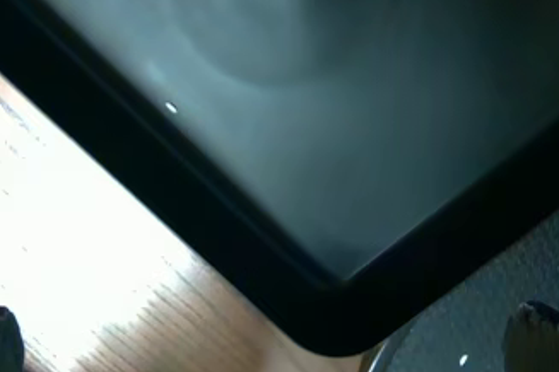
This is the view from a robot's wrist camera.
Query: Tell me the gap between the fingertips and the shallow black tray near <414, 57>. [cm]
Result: Approx. 17 cm
